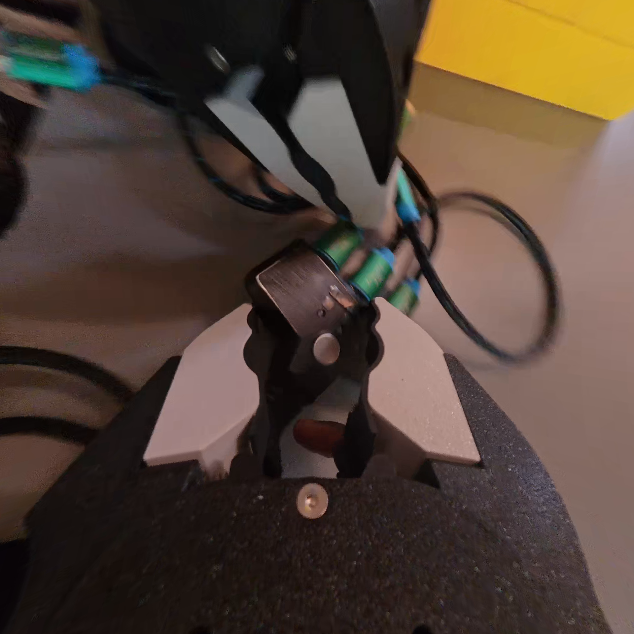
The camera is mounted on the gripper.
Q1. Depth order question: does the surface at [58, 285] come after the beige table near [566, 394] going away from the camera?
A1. no

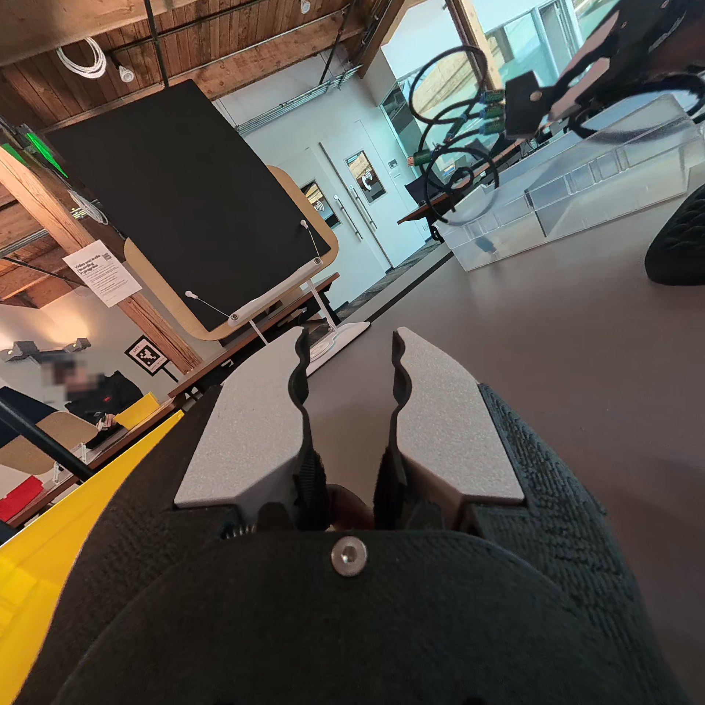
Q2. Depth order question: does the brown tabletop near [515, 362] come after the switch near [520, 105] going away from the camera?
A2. no

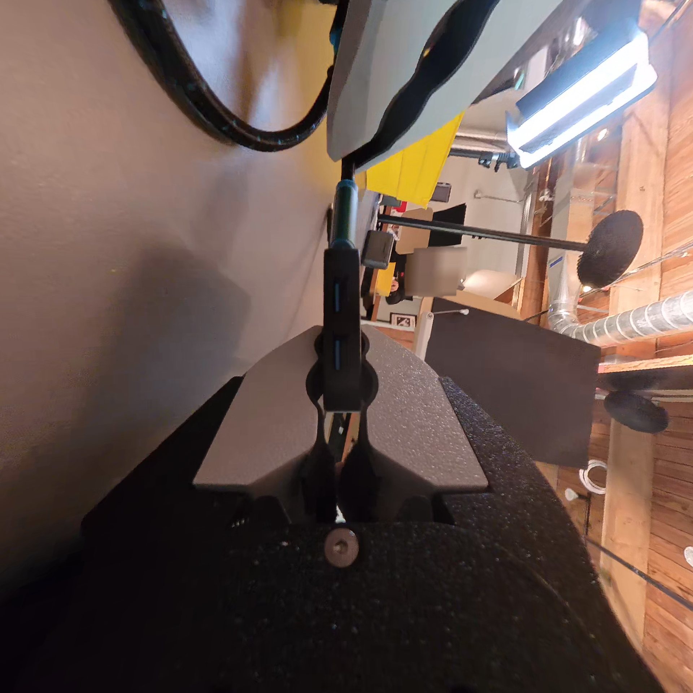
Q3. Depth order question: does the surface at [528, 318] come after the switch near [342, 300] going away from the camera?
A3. yes

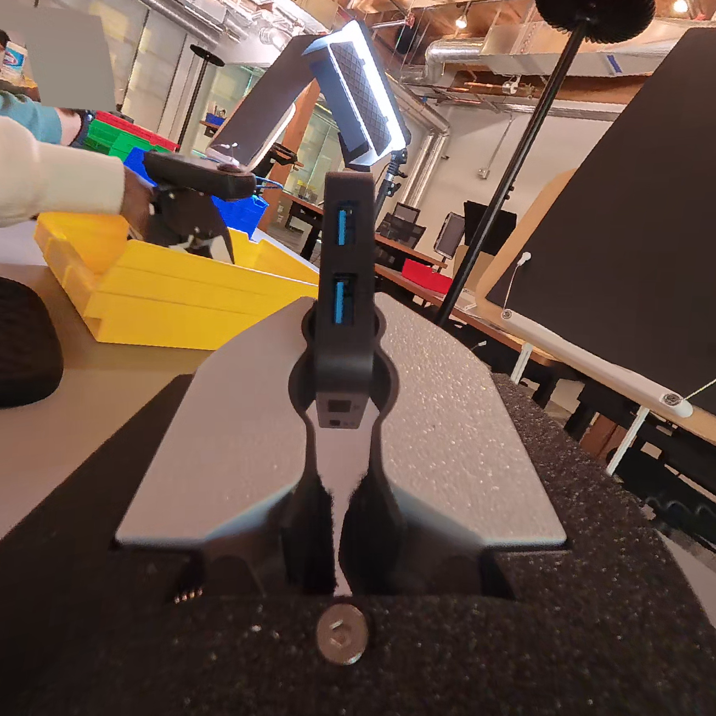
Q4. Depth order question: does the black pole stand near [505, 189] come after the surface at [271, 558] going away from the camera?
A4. yes

